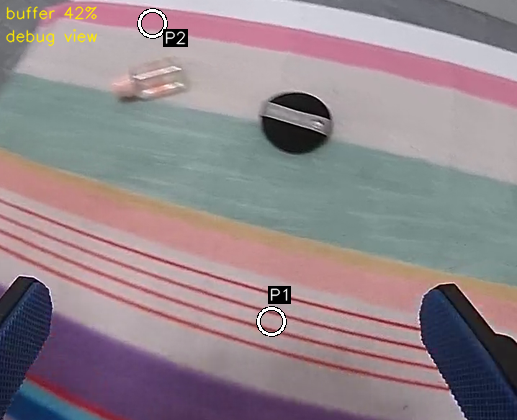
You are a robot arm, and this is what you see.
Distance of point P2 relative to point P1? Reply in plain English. In the real scene, point P1 and point P2 are separated by 29.9 cm, point to point.
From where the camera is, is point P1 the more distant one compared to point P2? No
